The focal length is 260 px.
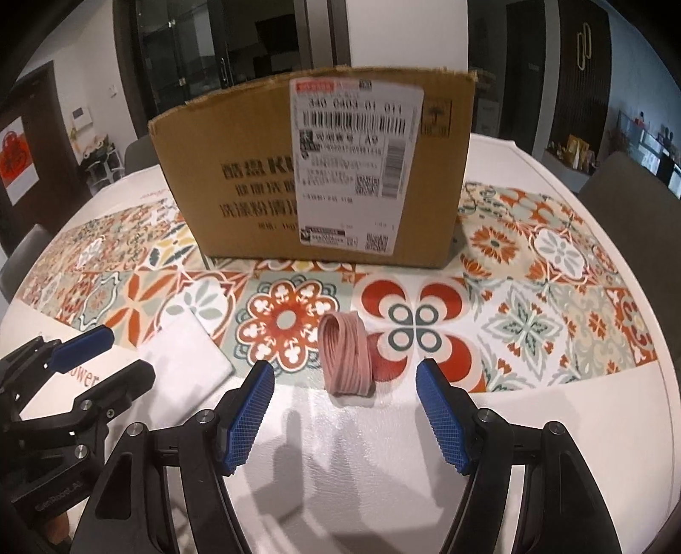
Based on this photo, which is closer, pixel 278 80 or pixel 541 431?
pixel 541 431

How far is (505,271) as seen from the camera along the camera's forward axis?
0.662 feet

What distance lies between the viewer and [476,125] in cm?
245.9

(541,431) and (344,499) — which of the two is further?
(344,499)

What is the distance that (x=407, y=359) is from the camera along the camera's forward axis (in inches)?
6.27

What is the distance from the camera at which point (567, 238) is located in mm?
230

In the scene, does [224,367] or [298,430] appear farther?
[224,367]

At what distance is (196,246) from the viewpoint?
0.855 ft

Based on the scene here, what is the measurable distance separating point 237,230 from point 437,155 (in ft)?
0.54

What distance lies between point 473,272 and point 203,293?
236 millimetres

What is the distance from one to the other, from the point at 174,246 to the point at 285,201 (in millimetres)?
189

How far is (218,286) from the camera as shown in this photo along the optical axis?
215 mm

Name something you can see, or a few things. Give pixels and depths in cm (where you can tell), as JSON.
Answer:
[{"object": "pink coiled soft band", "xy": [345, 354]}, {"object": "cardboard box", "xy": [319, 170], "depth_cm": 15.3}]

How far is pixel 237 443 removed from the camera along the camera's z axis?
0.07m

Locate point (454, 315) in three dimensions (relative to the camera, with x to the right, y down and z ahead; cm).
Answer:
(7.9, 1.6, 17.7)

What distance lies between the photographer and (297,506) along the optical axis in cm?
10.5

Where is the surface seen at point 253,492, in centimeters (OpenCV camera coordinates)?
(-5.1, 11.1, 10.9)

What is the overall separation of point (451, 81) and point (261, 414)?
185 millimetres
